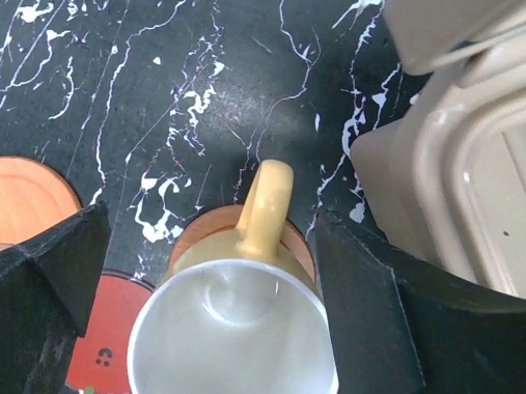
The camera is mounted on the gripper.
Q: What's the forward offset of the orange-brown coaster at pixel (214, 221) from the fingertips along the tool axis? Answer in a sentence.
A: The forward offset of the orange-brown coaster at pixel (214, 221) from the gripper's fingertips along the gripper's axis is 0.064 meters.
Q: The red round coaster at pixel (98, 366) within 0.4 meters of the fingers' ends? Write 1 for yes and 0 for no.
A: 1
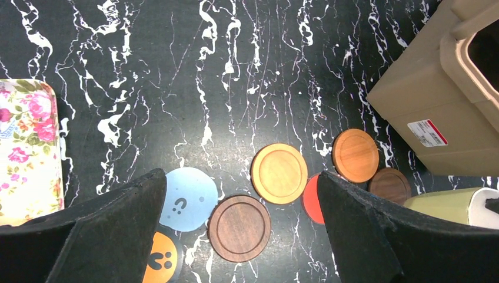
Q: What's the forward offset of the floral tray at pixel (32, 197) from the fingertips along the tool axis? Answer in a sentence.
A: The forward offset of the floral tray at pixel (32, 197) from the gripper's fingertips along the gripper's axis is 0.054 meters.
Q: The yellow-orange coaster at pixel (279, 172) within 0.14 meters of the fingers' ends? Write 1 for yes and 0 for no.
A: 0
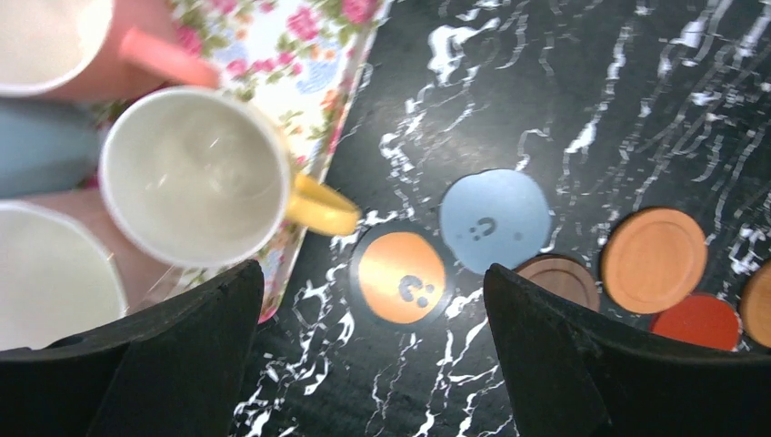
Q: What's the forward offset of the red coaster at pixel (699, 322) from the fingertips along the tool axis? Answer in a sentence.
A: The forward offset of the red coaster at pixel (699, 322) from the gripper's fingertips along the gripper's axis is 0.069 meters.
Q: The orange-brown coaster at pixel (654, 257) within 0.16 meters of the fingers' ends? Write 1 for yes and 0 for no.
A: 0
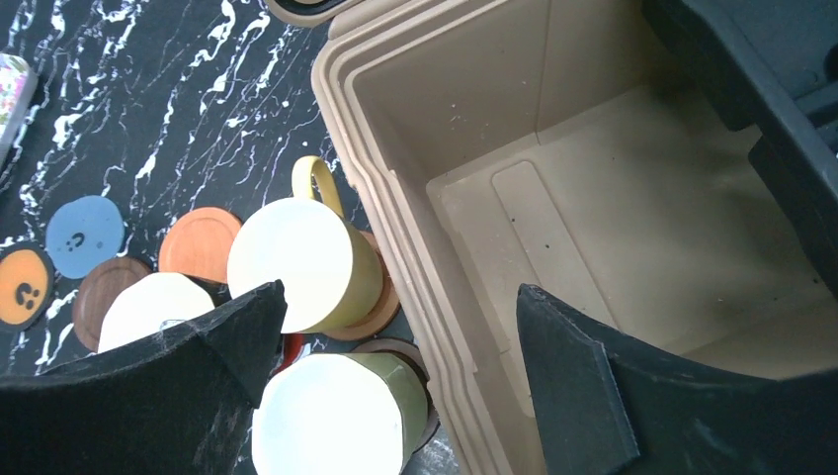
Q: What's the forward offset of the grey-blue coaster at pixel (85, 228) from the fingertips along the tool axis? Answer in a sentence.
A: The forward offset of the grey-blue coaster at pixel (85, 228) from the gripper's fingertips along the gripper's axis is 0.204 meters.
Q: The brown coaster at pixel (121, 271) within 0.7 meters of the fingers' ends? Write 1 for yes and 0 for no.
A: 1
